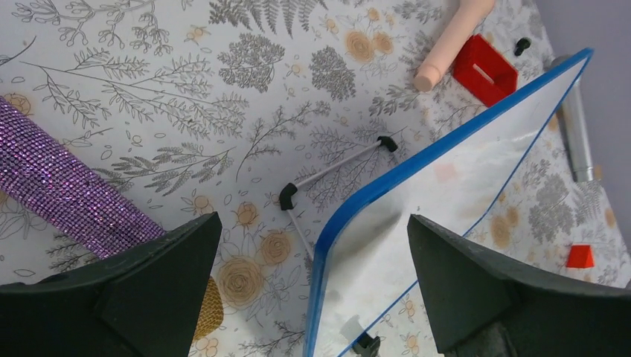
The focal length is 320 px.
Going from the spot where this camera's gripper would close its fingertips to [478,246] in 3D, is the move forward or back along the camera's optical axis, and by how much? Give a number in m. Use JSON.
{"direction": "back", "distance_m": 0.046}

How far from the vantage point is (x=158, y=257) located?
9.2cm

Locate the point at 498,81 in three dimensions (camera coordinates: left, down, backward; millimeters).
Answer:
(-279, -154, -486)

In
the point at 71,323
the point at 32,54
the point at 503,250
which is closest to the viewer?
the point at 71,323

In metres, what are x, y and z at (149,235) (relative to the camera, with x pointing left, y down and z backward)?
(0.109, 0.035, -0.206)

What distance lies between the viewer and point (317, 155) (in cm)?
31.9

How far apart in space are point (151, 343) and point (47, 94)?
221mm

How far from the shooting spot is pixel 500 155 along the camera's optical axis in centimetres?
24.1

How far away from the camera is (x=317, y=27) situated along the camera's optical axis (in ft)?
1.15

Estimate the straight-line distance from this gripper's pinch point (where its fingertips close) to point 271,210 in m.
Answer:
0.14

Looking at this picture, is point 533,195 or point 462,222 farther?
point 533,195

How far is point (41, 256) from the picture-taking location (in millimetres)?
203

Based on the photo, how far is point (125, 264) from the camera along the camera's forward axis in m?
0.09

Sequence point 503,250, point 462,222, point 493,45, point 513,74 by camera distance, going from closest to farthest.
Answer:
1. point 462,222
2. point 503,250
3. point 513,74
4. point 493,45

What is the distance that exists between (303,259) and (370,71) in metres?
0.23

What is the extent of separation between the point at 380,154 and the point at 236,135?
0.16 m

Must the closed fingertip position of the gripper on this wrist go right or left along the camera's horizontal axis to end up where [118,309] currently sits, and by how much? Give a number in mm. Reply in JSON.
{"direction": "left", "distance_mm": 44}

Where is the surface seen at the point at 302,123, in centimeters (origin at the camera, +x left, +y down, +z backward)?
(1.4, -5.8, -31.7)

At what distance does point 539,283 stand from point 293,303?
0.776 ft

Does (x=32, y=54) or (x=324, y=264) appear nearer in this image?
(x=324, y=264)

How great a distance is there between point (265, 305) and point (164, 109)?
7.09 inches

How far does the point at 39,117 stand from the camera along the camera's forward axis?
0.708 feet

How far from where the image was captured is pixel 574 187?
0.57 meters

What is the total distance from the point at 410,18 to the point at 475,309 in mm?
439

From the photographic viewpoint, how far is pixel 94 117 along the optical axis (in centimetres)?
23.1

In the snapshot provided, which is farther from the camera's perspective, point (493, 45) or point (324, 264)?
point (493, 45)

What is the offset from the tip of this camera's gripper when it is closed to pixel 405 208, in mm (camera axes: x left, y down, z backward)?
(-44, -6, -3)
